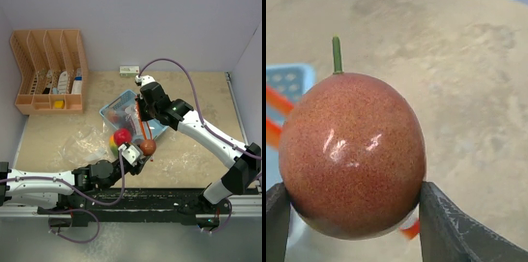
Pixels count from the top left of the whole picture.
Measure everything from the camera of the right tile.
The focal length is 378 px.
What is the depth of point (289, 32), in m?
0.586
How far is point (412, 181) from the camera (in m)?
0.132
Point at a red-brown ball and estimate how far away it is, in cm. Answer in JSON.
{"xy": [352, 154], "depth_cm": 12.3}
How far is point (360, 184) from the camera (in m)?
0.123
